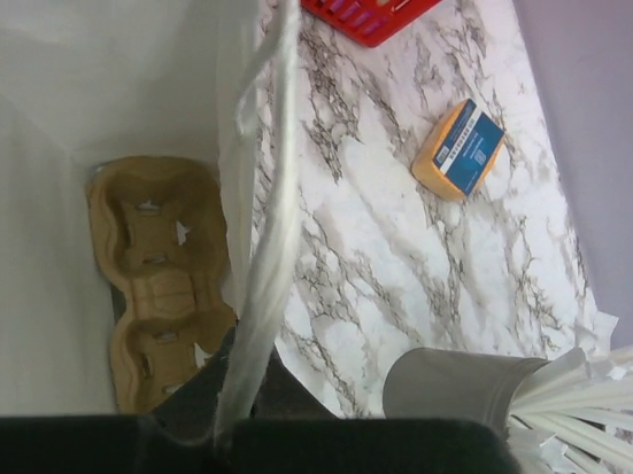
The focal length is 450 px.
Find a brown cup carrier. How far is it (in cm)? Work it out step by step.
Location: (167, 269)
Opposite edges: (117, 288), (222, 272)
Span in the image = √((222 - 117)² + (288 - 272)²) = 106 px
Actual span ≈ 7.8 cm
Depth = focal length · actual span / span in the image = 450 · 7.8 / 106 = 33.1 cm
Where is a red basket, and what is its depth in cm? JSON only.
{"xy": [369, 22], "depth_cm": 45.1}
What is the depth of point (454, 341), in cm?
50.8
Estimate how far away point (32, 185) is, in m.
0.258
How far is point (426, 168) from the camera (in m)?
0.486
